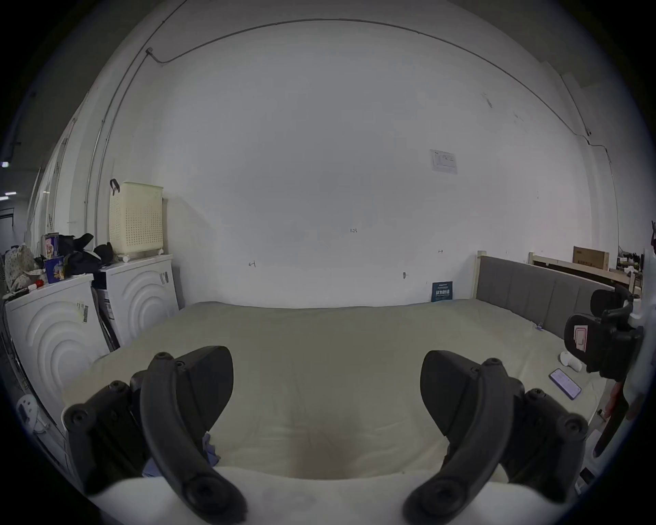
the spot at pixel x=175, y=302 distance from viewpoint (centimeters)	105
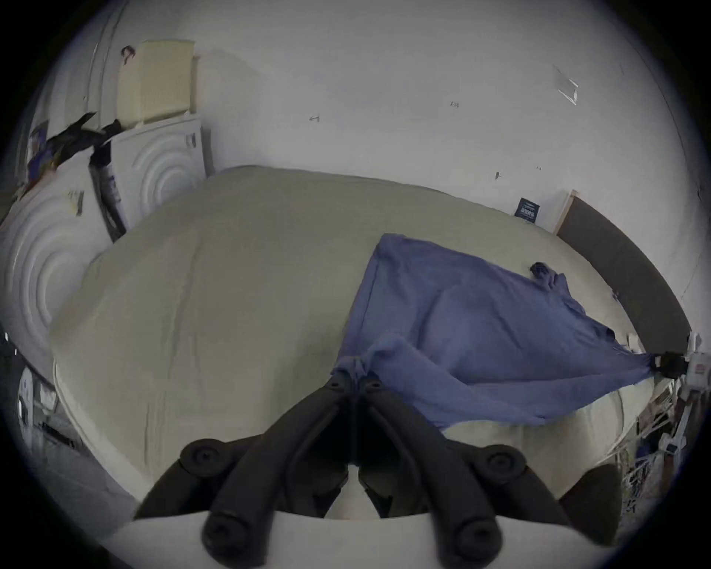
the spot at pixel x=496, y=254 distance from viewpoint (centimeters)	51
